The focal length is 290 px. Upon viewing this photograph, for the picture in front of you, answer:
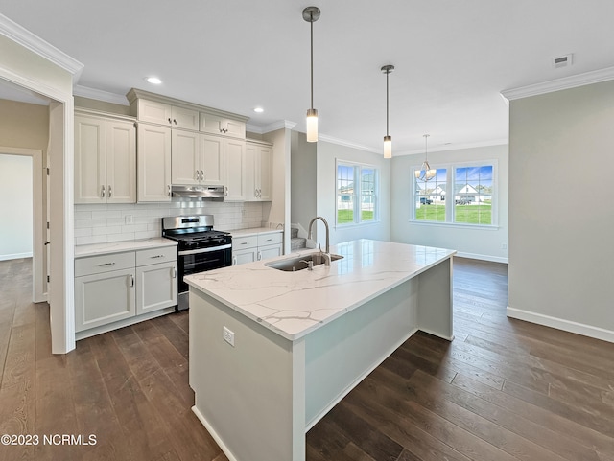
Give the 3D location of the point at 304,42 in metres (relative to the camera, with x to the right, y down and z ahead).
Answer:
(-0.02, -1.51, 2.29)

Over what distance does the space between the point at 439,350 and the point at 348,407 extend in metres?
1.22

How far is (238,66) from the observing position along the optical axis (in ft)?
8.89

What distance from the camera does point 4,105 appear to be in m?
3.41

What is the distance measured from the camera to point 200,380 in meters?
1.85

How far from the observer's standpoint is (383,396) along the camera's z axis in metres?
2.07

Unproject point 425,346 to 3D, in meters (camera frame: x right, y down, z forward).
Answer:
(1.15, 1.13, 2.78)

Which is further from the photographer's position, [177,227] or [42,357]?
[177,227]

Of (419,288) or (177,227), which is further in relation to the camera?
(177,227)

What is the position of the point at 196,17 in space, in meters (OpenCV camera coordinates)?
(-0.77, -1.48, 1.98)

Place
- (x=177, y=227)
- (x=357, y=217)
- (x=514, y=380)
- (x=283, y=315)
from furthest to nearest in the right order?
(x=357, y=217), (x=177, y=227), (x=514, y=380), (x=283, y=315)

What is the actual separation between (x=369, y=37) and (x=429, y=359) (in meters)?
2.73

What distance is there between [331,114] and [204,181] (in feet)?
6.74

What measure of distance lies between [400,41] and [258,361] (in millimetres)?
2516

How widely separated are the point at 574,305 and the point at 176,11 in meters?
4.49

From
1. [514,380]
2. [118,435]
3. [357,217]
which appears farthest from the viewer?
[357,217]

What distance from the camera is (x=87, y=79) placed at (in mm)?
2955

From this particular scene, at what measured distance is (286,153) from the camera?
4676mm

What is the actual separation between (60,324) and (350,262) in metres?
2.72

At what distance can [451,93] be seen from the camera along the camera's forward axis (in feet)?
11.2

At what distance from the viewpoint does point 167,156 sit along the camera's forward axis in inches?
140

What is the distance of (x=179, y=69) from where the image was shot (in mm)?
2754

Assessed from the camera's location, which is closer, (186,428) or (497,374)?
(186,428)
